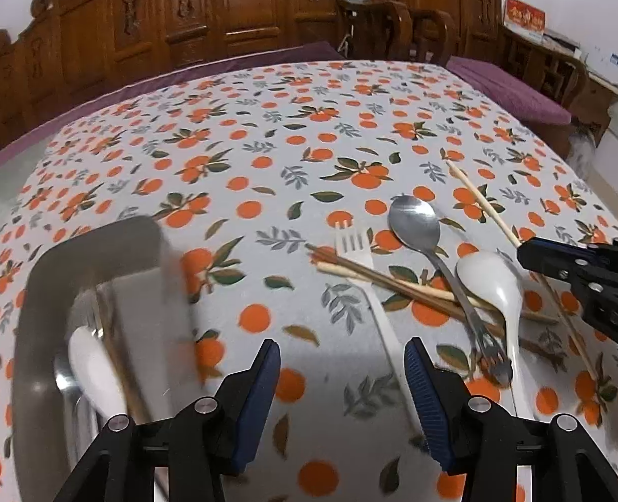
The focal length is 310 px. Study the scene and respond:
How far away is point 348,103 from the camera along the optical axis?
39.7 cm

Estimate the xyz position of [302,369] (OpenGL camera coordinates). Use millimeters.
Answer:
(-5, -69, -172)

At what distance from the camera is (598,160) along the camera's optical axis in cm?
106.8

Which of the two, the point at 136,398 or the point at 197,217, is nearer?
the point at 136,398

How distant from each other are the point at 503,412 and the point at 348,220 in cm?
19.8

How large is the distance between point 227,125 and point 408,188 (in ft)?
0.785

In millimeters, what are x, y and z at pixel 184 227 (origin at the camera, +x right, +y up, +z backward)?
(-107, 21, -248)

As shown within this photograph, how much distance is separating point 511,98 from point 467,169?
2.346ft

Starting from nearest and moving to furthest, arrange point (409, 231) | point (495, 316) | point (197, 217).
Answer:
point (495, 316) < point (409, 231) < point (197, 217)

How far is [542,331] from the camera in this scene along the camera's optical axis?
175mm

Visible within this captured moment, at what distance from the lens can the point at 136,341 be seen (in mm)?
180

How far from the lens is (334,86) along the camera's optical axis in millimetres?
441

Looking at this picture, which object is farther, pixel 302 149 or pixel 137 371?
pixel 302 149

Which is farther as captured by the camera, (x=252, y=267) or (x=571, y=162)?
(x=571, y=162)

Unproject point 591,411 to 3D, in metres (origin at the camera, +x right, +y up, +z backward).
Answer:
(0.201, -0.115, -0.128)

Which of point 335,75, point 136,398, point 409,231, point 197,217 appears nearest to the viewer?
point 136,398

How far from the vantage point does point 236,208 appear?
259 mm

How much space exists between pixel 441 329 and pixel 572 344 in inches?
4.67

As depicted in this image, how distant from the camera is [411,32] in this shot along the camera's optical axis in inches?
22.11

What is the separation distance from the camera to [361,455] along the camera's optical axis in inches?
5.42

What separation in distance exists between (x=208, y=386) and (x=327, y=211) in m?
0.163

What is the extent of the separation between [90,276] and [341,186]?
8.99 inches

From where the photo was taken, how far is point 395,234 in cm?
23.7
